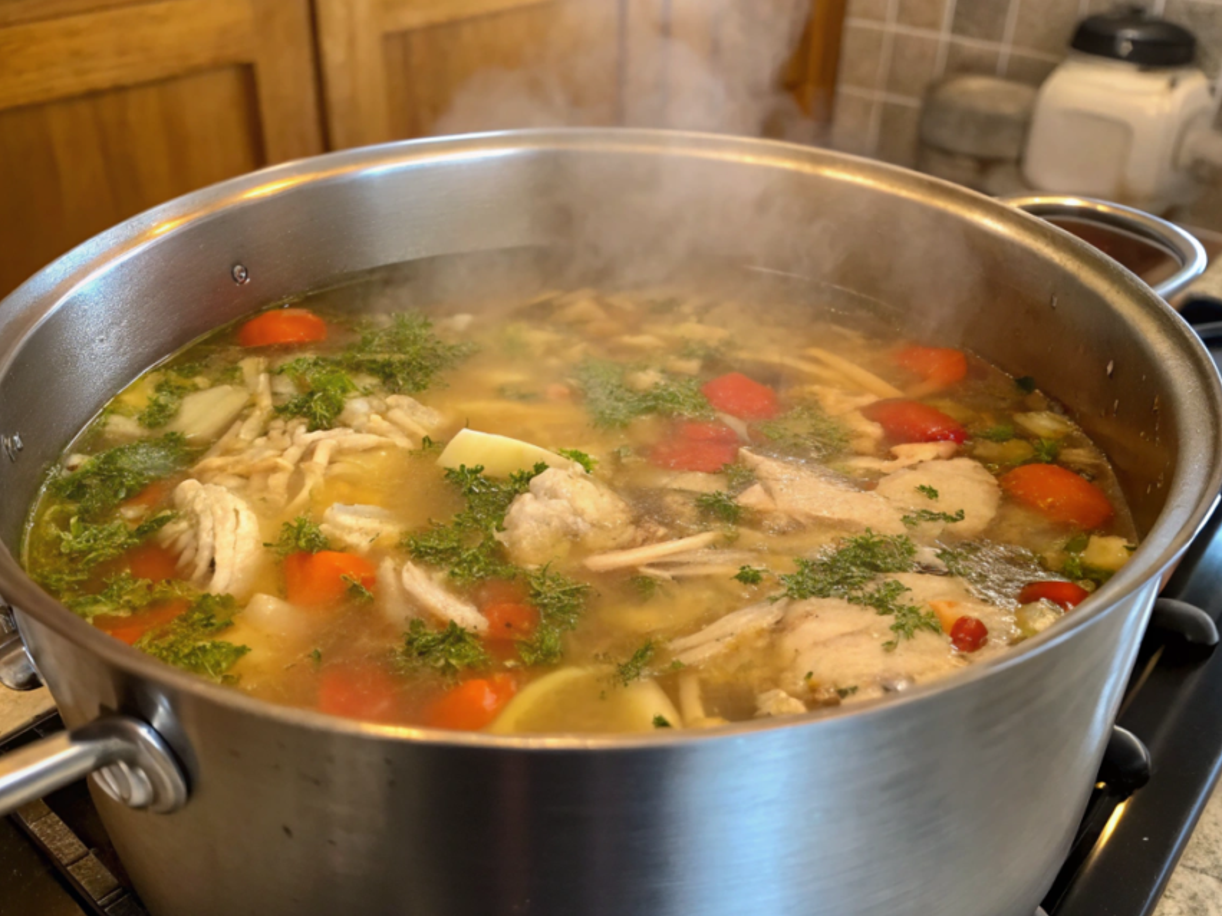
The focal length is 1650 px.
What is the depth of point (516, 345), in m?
0.619
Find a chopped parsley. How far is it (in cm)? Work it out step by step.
Pixel: (121, 473)
Opposite edges: (59, 497), (187, 445)
Apparent size = sqrt((187 - 59)^2 + (497 - 445)^2) = 138 px
Real size: about 4.4 cm
Depth = focal length * real size / apparent size = 1650 * 4.4 / 138 = 52.6 cm
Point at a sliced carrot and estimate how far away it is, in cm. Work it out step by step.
Pixel: (1059, 494)
Opposite edges: (1004, 474), (1113, 516)
Apparent size = sqrt((1113 - 1004)^2 + (516 - 474)^2) = 117 px
Real size: about 3.6 cm
Depth = focal length * real size / apparent size = 1650 * 3.6 / 117 = 50.8 cm
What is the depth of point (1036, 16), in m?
1.125
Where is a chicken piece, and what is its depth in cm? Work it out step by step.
Pixel: (816, 496)
Opposite edges: (738, 457), (903, 524)
Apparent size = sqrt((903 - 738)^2 + (524 - 457)^2) = 178 px
Real size: about 5.6 cm
Depth = focal length * real size / apparent size = 1650 * 5.6 / 178 = 51.9 cm
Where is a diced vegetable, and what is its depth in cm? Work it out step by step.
Pixel: (585, 705)
Opposite edges: (496, 718), (669, 701)
Apparent size = sqrt((669 - 496)^2 + (718 - 701)^2) = 174 px
Real size: about 4.6 cm
Depth = focal length * real size / apparent size = 1650 * 4.6 / 174 = 43.6 cm
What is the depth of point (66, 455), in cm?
52.5
